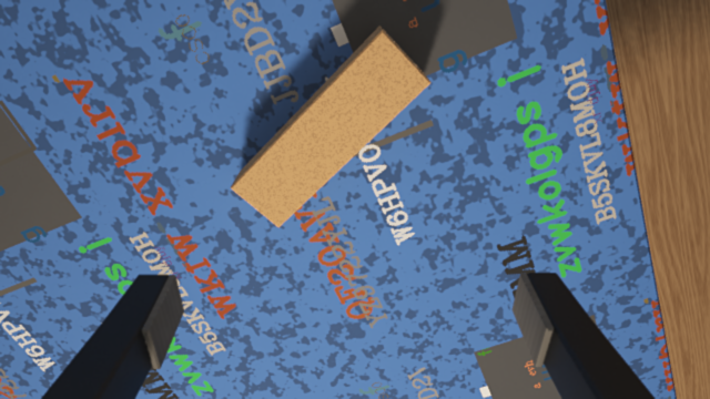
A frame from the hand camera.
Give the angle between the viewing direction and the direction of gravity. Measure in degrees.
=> around 25 deg
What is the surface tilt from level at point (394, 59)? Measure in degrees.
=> around 0 deg
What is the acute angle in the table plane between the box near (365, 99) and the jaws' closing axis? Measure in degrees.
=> around 45 deg
